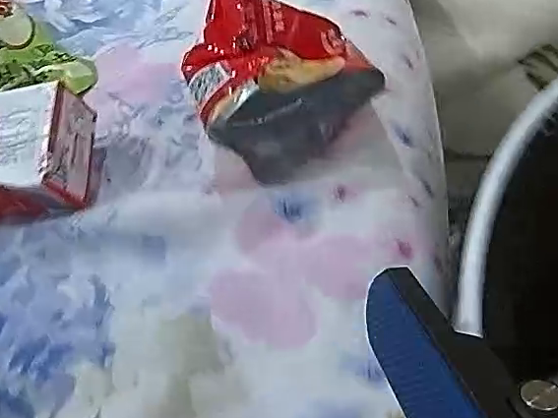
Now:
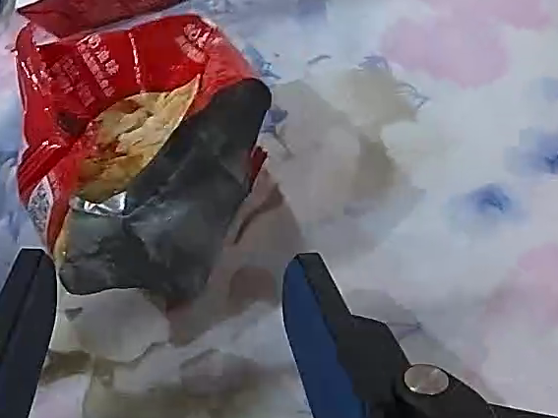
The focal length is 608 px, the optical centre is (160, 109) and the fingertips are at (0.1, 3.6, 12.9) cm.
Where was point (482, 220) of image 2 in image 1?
out of view
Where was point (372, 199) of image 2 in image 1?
out of view
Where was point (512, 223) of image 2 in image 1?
out of view
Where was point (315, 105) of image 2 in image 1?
[141, 344]
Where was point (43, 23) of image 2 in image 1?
out of view
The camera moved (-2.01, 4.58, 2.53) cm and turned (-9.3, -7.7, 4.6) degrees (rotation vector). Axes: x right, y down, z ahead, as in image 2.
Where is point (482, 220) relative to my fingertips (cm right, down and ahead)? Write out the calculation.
Match in image 1: out of view, so can't triangulate
Depth ≈ 12.0 cm
Right of the camera ≈ 7.2 cm
Down from the camera ≈ 2.5 cm
Offset = (right, down, depth) − fingertips = (7.2, 2.5, 12.0) − (0.1, 3.6, 12.9) = (7.1, -1.1, -0.9) cm
Between the fingers? no
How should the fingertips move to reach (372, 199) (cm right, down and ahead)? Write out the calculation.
Match in image 1: out of view, so can't triangulate
Depth ≈ 13.9 cm
Right of the camera ≈ 5.1 cm
Down from the camera ≈ 2.2 cm
Offset = (right, down, depth) − fingertips = (5.1, 2.2, 13.9) − (0.1, 3.6, 12.9) = (5.0, -1.4, 1.0) cm
Between the fingers? maybe
